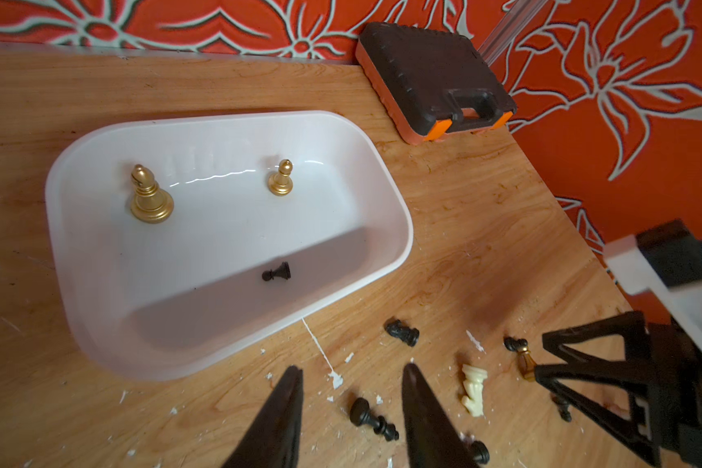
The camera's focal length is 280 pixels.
Query: Would you say the storage box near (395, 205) is left or right of the gripper? Reply in plain English.
Result: With the gripper as reference, the storage box sits to the right.
Query: Is the small black pawn positioned to the left or right of the gripper in this frame? Reply in plain English.
Result: For alignment with the small black pawn, the direction of travel is left.
Query: What's the approach-axis offset to the small black pawn from the fingertips? Reply in plain English.
Result: Along where the gripper points, the separation between its tips and the small black pawn is 140 millimeters.
